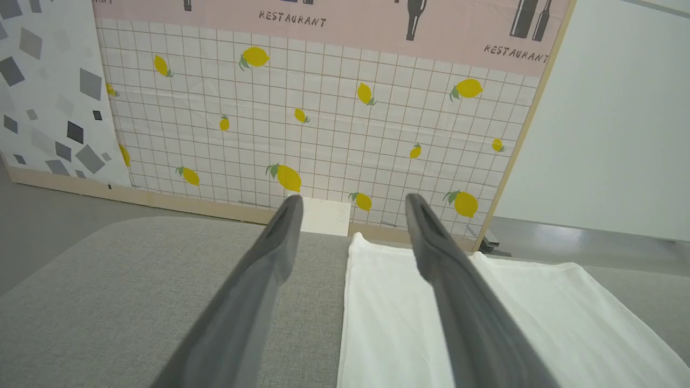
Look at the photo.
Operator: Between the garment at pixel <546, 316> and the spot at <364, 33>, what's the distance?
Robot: 702 millimetres
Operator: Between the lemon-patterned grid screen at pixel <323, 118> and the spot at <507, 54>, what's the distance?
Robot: 527 millimetres
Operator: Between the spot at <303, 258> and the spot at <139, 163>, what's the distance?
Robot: 886 millimetres
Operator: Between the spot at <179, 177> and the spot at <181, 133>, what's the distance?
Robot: 167 millimetres
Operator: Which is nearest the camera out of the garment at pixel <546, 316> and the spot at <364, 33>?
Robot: The garment at pixel <546, 316>
